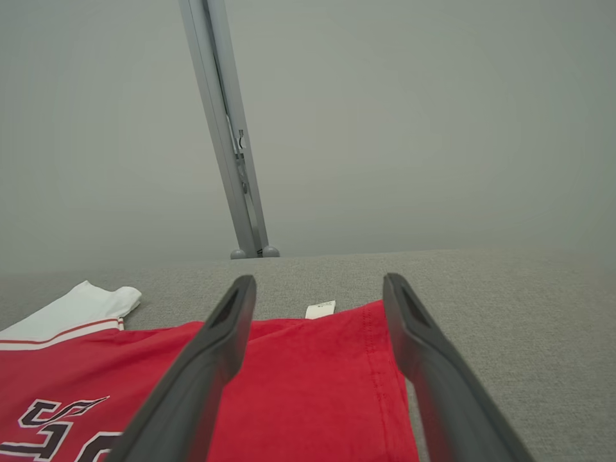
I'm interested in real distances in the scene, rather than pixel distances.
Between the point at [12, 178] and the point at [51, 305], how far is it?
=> Approx. 57.4 cm
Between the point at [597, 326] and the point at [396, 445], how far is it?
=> Approx. 22.7 cm
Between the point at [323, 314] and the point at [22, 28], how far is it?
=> Approx. 77.5 cm
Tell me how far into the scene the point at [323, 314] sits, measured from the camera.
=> Approx. 30.4 cm
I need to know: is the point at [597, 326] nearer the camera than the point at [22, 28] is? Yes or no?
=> Yes
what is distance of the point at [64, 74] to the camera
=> Approx. 61.2 cm
